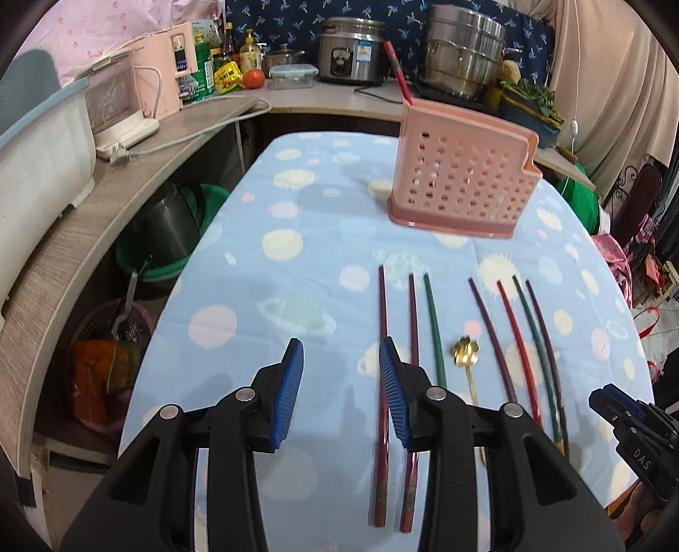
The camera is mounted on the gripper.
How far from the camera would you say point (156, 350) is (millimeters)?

196 millimeters

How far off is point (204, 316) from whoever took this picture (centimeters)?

22.3 centimeters

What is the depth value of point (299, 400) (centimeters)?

18.4 centimeters

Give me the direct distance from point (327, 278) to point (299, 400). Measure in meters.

0.121 meters

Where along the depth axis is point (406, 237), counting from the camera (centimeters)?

30.1 centimeters

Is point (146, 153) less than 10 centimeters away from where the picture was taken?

no

